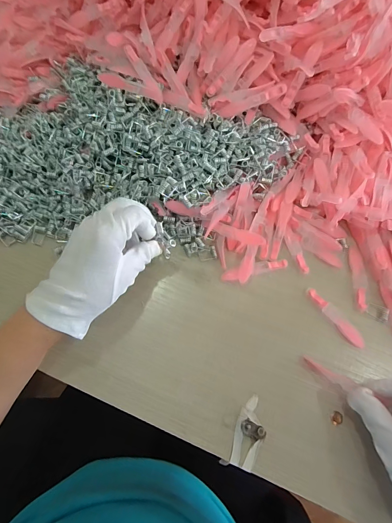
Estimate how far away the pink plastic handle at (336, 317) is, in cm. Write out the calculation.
Endpoints: (307, 289), (364, 347)
Actual size ~ 8.6 cm
Size in pixels = sqrt((364 - 307)**2 + (347 - 289)**2) = 81 px
Focal length ~ 300 px
Distance = focal length * actual size / size in pixels = 300 * 8.6 / 81 = 31.9 cm
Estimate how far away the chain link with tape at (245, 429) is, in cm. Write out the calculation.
Endpoints: (255, 395), (226, 465)
Actual size ~ 7.0 cm
Size in pixels = sqrt((255 - 226)**2 + (465 - 395)**2) = 76 px
Distance = focal length * actual size / size in pixels = 300 * 7.0 / 76 = 27.6 cm
